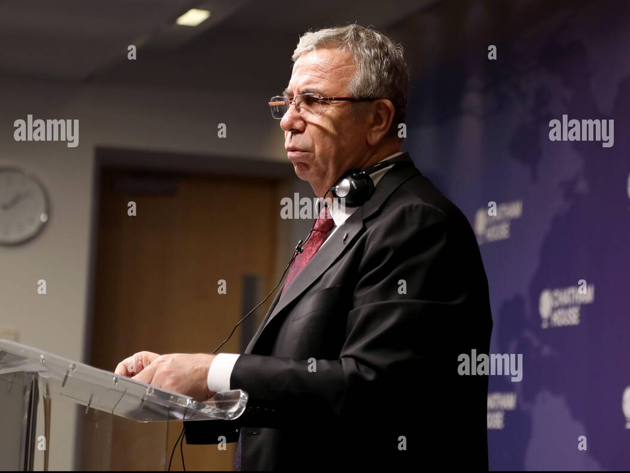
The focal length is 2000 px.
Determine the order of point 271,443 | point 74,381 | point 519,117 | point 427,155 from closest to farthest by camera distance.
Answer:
point 74,381
point 271,443
point 519,117
point 427,155

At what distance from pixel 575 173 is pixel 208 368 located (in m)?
4.54

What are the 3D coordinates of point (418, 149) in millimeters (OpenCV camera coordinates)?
(529, -443, 10188)

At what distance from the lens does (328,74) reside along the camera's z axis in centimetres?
382

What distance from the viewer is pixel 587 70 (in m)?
7.43

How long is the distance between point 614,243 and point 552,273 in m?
0.73

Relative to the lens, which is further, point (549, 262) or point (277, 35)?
point (277, 35)

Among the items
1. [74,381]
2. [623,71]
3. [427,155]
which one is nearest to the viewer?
[74,381]

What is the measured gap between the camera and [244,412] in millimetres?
3064

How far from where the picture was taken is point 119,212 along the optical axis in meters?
11.6

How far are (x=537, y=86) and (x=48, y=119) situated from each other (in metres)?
3.61

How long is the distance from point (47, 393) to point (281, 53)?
8.78 meters

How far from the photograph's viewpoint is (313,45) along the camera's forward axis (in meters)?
3.88

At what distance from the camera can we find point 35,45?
9530 millimetres

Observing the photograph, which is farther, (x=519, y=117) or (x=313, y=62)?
(x=519, y=117)

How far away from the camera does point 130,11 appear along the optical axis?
342 inches

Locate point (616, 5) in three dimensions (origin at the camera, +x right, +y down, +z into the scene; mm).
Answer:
(1083, -831, 7197)

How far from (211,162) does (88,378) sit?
8778mm

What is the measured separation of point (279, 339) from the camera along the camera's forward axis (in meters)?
3.49

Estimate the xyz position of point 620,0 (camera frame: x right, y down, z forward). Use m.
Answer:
(1.09, -0.84, 7.15)

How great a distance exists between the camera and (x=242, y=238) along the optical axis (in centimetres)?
1191

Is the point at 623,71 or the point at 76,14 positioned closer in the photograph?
the point at 623,71

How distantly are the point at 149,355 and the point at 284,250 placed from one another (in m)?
8.40
